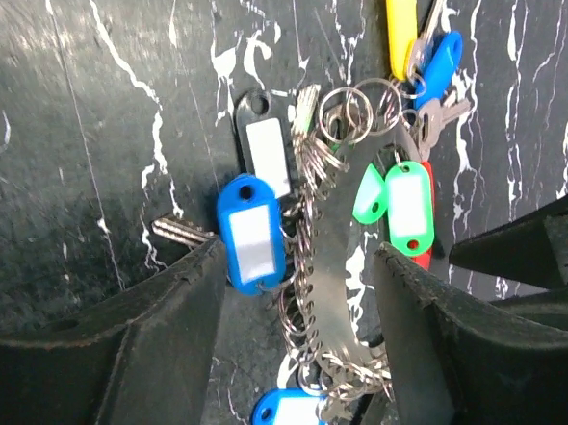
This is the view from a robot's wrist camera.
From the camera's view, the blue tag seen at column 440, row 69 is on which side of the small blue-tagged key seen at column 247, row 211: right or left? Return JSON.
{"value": "right"}
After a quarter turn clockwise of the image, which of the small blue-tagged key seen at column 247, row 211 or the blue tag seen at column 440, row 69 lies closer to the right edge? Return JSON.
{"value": "the blue tag"}
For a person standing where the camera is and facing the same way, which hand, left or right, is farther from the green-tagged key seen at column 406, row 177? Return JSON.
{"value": "left"}
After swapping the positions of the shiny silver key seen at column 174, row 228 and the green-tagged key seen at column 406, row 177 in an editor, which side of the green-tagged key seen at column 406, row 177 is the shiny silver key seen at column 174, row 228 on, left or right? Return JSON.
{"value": "right"}
